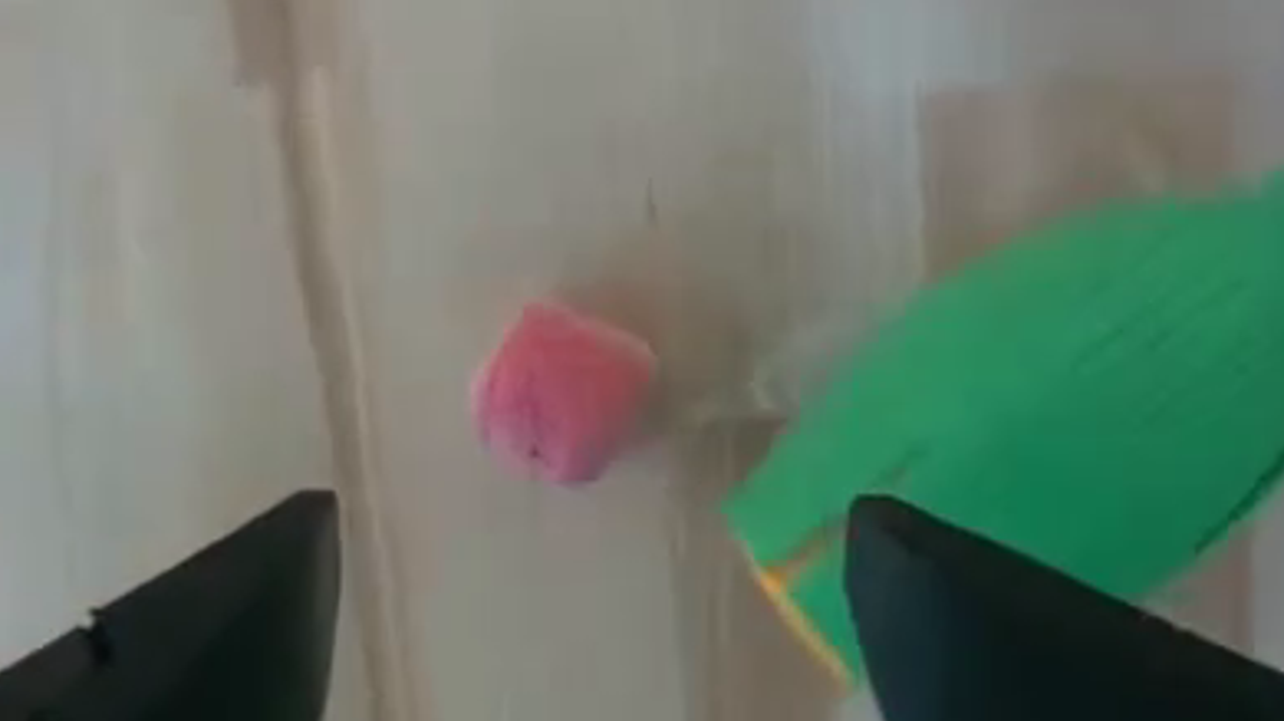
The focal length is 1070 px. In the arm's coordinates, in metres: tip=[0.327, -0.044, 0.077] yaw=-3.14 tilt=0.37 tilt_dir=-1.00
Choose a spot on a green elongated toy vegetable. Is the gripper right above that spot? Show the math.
Green elongated toy vegetable: at (1088, 403)
Spot straight below the gripper: (662, 431)
Offset right in the picture ≈ 0.063 m
Offset up in the picture ≈ 0.010 m
Picture right, in the arm's axes = (cos(yaw), sin(yaw)) = (cos(-3.14), sin(-3.14)) = (-1.000, -0.002)
Picture up, in the arm's axes = (-sin(yaw), cos(yaw)) = (0.002, -1.000)
Move = offset right × picture right + offset up × picture up = 0.063 × (-1.000, -0.002) + 0.010 × (0.002, -1.000) = (-0.063, -0.010) m
New position = tip + move = (0.327, -0.044) + (-0.063, -0.010) = (0.264, -0.054) m
Distance to move = √((-0.063)² + (-0.010)²) = 0.064 m
Lined up (within 0.02 m)? 0.064 ≥ 0.02, so no
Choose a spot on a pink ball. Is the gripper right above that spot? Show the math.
Pink ball: at (561, 390)
Spot straight below the gripper: (662, 431)
Offset right in the picture ≈ -0.016 m
Offset up in the picture ≈ 0.010 m
Picture right, in the arm's axes = (cos(yaw), sin(yaw)) = (cos(-3.14), sin(-3.14)) = (-1.000, -0.002)
Picture up, in the arm's axes = (-sin(yaw), cos(yaw)) = (0.002, -1.000)
Move = offset right × picture right + offset up × picture up = -0.016 × (-1.000, -0.002) + 0.010 × (0.002, -1.000) = (0.016, -0.010) m
New position = tip + move = (0.327, -0.044) + (0.016, -0.010) = (0.343, -0.054) m
Distance to move = √(0.016² + (-0.010)²) = 0.019 m
Lined up (within 0.02 m)? 0.019 < 0.02, so yes
